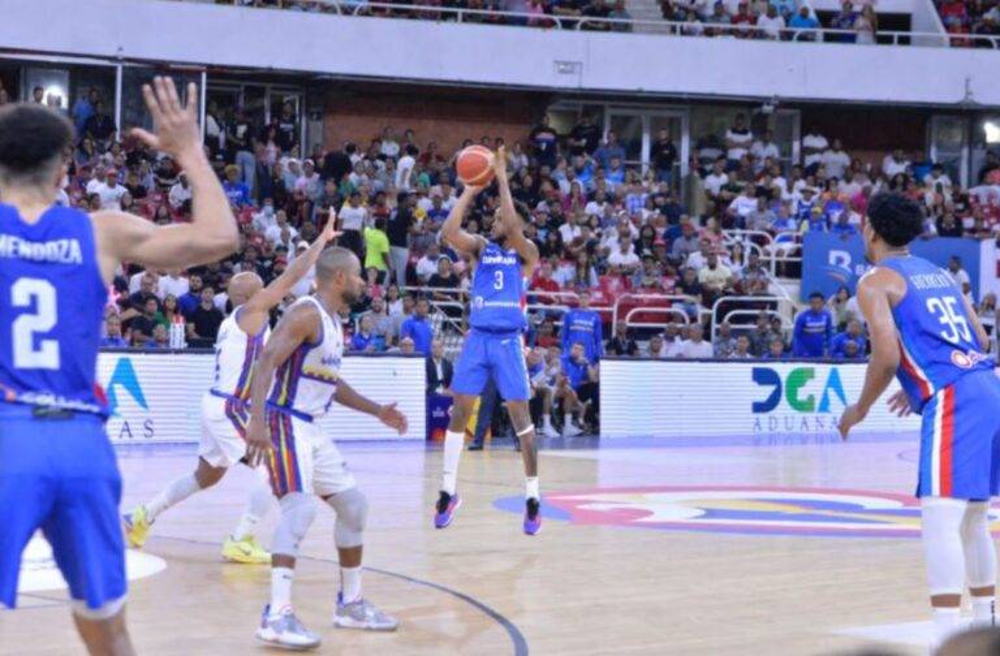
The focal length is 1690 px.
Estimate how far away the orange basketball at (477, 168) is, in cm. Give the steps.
Edges: (474, 144), (474, 186)
Actual size ≈ 32.1 cm
Size in pixels = 186 − 144 = 42 px
Distance = focal length × actual size / size in pixels = 1690 × 32.1 / 42 = 1291.6 cm
